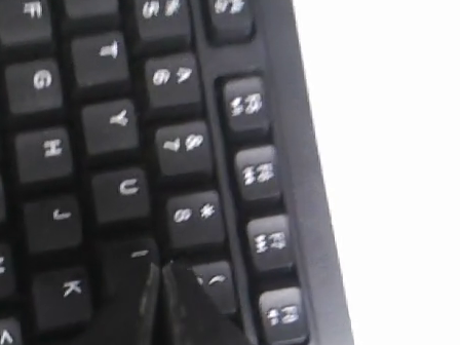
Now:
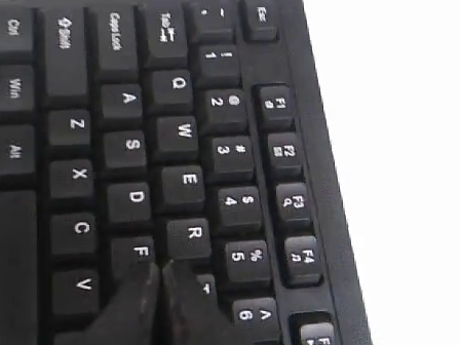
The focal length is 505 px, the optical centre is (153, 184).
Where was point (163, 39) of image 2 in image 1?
out of view
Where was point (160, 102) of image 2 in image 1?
out of view
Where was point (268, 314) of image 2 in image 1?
[184, 76]
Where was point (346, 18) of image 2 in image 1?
out of view
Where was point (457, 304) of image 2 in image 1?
[420, 66]
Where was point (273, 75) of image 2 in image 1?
out of view
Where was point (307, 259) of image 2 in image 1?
[231, 10]
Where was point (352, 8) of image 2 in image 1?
out of view
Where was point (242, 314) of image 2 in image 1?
[153, 77]
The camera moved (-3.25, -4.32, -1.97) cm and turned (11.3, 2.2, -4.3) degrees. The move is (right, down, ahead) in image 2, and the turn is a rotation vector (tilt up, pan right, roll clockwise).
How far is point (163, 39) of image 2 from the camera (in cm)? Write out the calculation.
In image 1: out of view, so can't triangulate
Estimated depth ≈ 18.9 cm
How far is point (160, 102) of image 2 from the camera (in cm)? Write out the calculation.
In image 1: out of view, so can't triangulate
Estimated depth ≈ 18.1 cm
